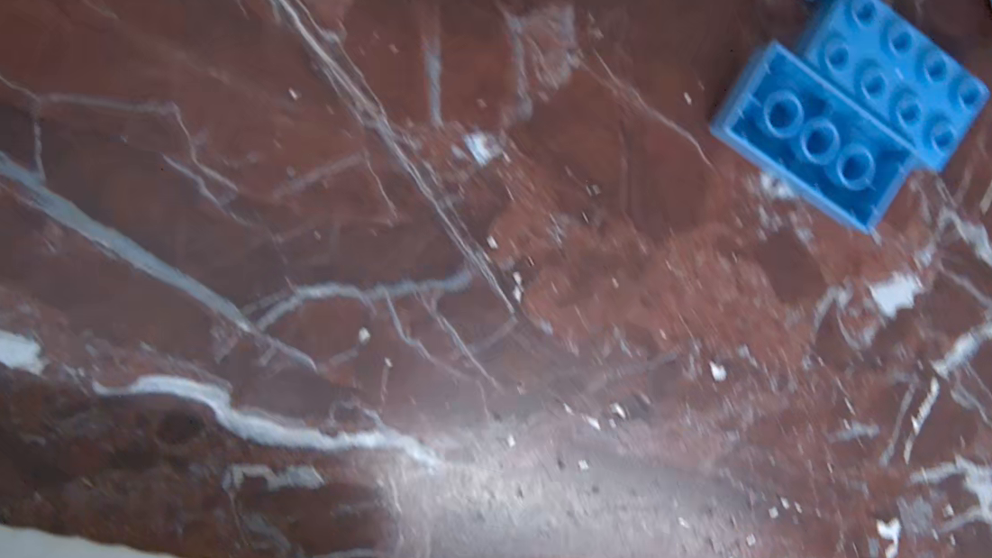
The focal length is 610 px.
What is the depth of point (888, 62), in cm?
20.9
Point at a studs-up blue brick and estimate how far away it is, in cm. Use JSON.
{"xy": [874, 57], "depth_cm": 20.9}
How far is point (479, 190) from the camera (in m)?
0.222
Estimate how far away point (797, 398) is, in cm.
24.9
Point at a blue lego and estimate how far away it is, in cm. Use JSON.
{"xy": [796, 128], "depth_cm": 20.7}
